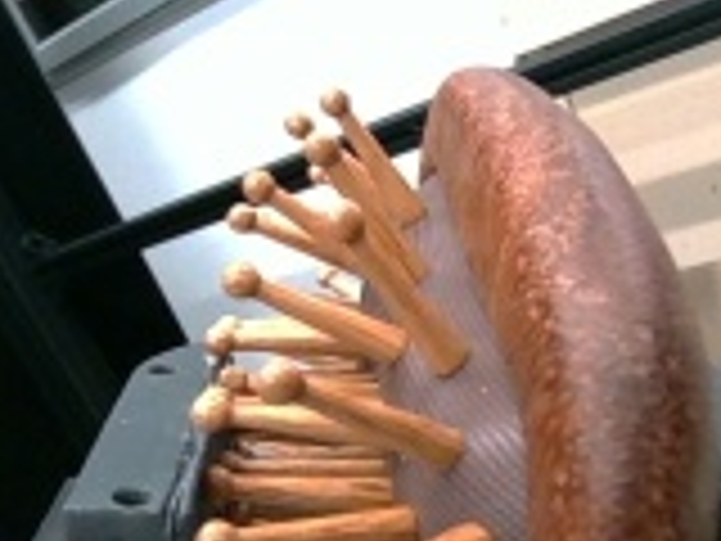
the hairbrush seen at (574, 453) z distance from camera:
70 millimeters.
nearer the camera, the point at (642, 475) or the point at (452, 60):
The point at (642, 475).
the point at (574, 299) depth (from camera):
76 millimeters.
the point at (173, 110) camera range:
1495 millimeters.
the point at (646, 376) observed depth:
71 millimeters.
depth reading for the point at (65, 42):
1518 millimeters.
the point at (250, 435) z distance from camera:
97 millimeters.
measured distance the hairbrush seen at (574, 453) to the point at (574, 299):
13 millimeters.
